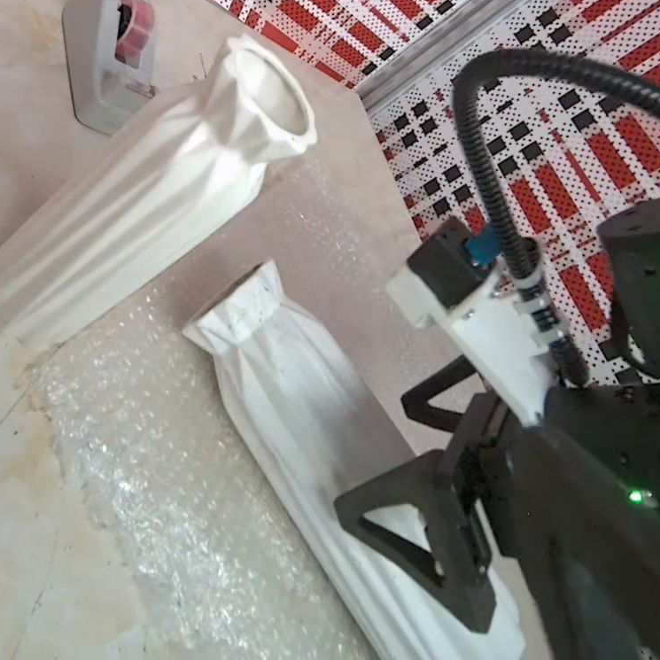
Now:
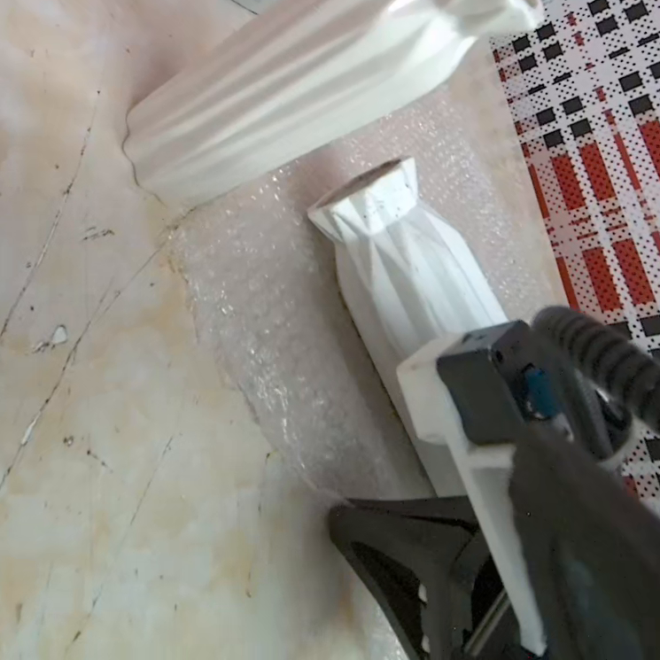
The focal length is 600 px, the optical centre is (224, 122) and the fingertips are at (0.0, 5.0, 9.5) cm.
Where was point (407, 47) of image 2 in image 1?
[202, 181]
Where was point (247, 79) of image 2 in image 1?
[80, 221]
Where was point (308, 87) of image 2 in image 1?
[129, 224]
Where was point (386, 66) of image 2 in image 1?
[189, 199]
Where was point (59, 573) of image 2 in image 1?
out of view
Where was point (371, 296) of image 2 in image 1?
[245, 405]
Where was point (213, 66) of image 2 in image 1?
[55, 209]
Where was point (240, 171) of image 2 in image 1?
[93, 304]
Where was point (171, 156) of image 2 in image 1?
[26, 299]
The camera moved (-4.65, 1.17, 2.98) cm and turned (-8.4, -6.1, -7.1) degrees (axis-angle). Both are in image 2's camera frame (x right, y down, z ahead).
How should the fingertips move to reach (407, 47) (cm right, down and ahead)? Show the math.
In image 1: (202, 181)
Lens distortion: small
Without the rotation = (202, 181) rotated by (8.4, 6.1, 7.1) degrees = (264, 94)
Shift in x = 264 - 407 = -143 px
Pixels from centre = 264 - 224 = 40 px
Depth = (focal length * move right - pixels from centre * move ahead) / shift = (600 * (-4.65) - 40 * 2.98) / (-143) = (-2790 - 119.2) / (-143) = -2909.2 / (-143) = 20.3 cm
Right of the camera = (x - centre x) * depth / focal length = (407 - 224) * 20.3 / 600 = 6.2 cm
Down from the camera = (y - centre y) * depth / focal length = (47 - 122) * 20.3 / 600 = -2.5 cm
From the fingertips = (right, down, depth) - fingertips = (6.2, -2.5, 20.3) - (0.0, 5.0, 9.5) = (6.2, -7.5, 10.8) cm
Between the fingers? no
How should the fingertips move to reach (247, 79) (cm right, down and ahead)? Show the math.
In image 1: (80, 221)
Lens distortion: small
Without the rotation = (80, 221) rotated by (8.4, 6.1, 7.1) degrees = (142, 117)
Shift in x = 142 - 247 = -105 px
Pixels from centre = 142 - 224 = -82 px
Depth = (focal length * move right - pixels from centre * move ahead) / shift = (600 * (-4.65) - (-82) * 2.98) / (-105) = (-2790 - (-244.36)) / (-105) = -2545.64 / (-105) = 24.2 cm
Right of the camera = (x - centre x) * depth / focal length = (247 - 224) * 24.2 / 600 = 0.9 cm
Down from the camera = (y - centre y) * depth / focal length = (79 - 122) * 24.2 / 600 = -1.7 cm
From the fingertips = (right, down, depth) - fingertips = (0.9, -1.7, 24.2) - (0.0, 5.0, 9.5) = (0.9, -6.7, 14.7) cm
Between the fingers? no
